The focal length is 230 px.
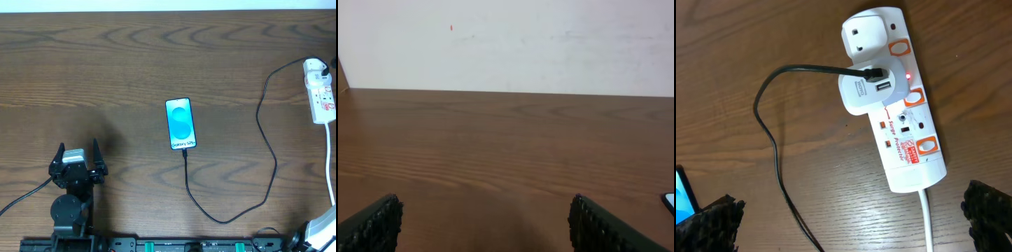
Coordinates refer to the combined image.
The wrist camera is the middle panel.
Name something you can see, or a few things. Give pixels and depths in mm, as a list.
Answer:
- white wall [542, 42]: 541 mm

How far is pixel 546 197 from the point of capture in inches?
12.34

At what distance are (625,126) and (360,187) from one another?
0.485m

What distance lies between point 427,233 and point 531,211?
13.0 cm

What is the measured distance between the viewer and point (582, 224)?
3.50 inches

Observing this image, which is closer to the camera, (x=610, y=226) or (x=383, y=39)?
(x=610, y=226)

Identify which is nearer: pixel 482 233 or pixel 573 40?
pixel 482 233

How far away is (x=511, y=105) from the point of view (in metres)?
0.550

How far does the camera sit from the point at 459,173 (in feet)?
1.147

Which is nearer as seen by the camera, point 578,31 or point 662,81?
point 578,31

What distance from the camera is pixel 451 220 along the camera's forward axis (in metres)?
0.277

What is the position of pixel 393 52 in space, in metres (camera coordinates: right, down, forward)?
(-0.299, -0.195, 0.580)

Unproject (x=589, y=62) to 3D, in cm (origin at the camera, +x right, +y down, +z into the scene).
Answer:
(19.8, -15.1, 55.9)

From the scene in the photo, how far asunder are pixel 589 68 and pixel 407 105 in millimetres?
455

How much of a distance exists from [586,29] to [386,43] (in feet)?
1.626

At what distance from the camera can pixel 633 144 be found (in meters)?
0.420

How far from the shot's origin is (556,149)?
40.5 centimetres

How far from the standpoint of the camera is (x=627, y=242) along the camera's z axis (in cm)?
6.3
